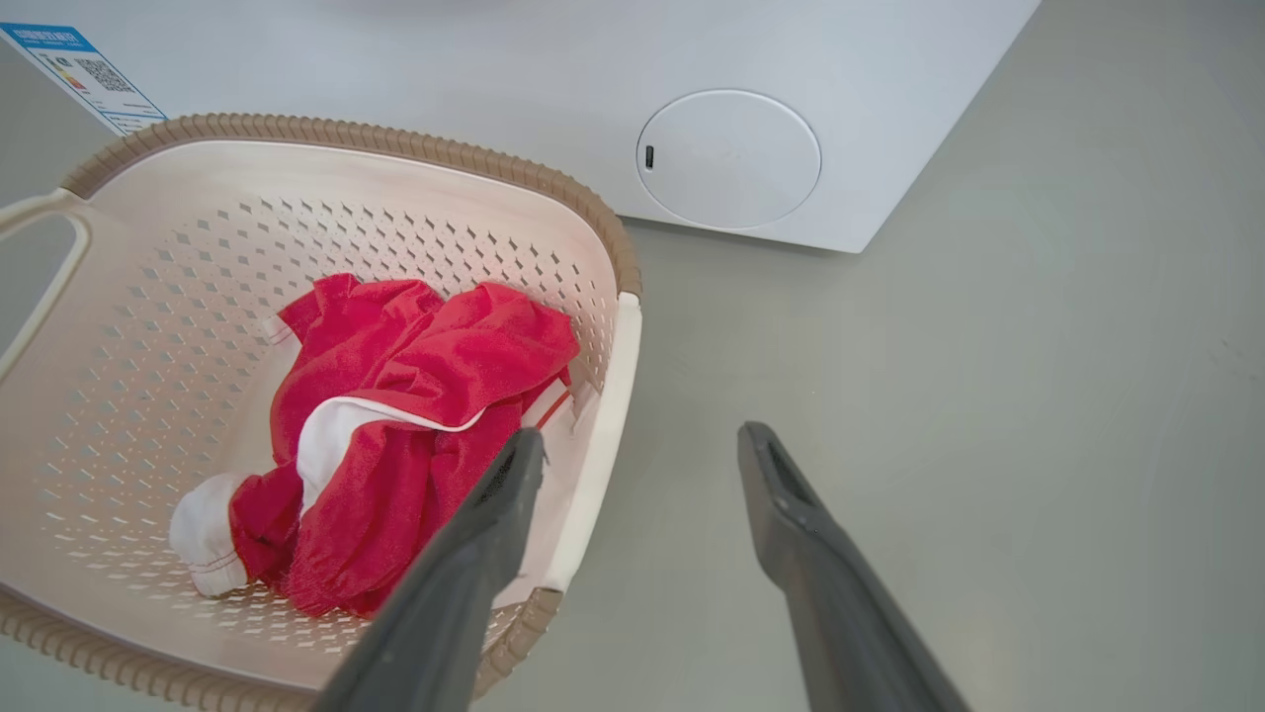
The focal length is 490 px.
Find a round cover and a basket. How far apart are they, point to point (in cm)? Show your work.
Round cover: pixel (728, 157), depth ≈ 28.0 cm
Basket: pixel (395, 138), depth ≈ 22.6 cm
Gap in the image plane ≈ 16.8 cm
Depth gap = 28.0 - 22.6 = 5.4 cm
Total distance = √(gap in the image plane² + depth gap²) = √(16.8² + 5.4²) = 17.6 cm
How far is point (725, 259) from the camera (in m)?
0.394
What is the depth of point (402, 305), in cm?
29.6
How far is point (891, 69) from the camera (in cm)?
21.2
